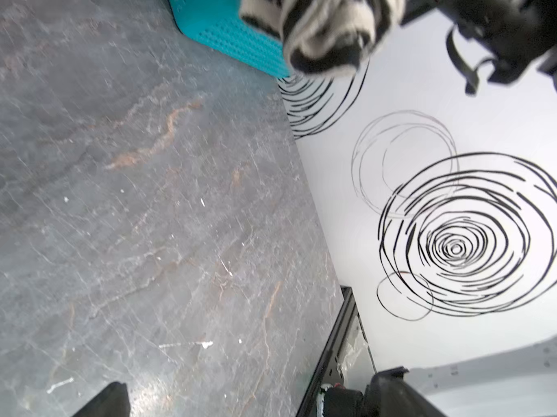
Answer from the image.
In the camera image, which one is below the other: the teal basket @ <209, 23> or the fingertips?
the fingertips
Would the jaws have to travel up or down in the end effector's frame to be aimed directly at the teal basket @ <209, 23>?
up
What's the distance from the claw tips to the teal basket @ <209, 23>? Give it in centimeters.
36.3 centimeters
